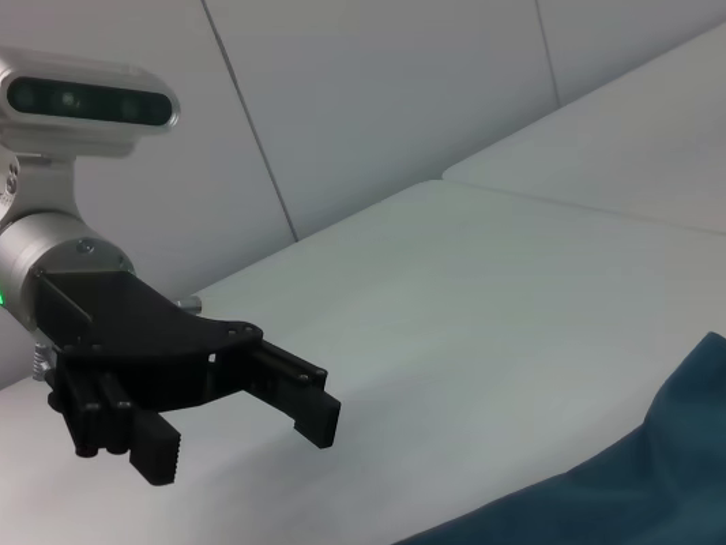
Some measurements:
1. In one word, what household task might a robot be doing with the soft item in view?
Folding
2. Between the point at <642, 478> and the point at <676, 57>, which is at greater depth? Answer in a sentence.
As for the point at <642, 478> and the point at <676, 57>, the farther away is the point at <676, 57>.
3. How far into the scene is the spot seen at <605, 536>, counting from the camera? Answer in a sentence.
The picture puts the spot seen at <605, 536> at a depth of 14.6 inches.
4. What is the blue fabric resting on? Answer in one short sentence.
The blue fabric is on a white surface.
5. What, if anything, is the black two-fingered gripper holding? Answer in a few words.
Nothing, it's empty
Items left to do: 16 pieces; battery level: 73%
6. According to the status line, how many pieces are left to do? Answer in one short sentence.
There are 16 pieces left to do.
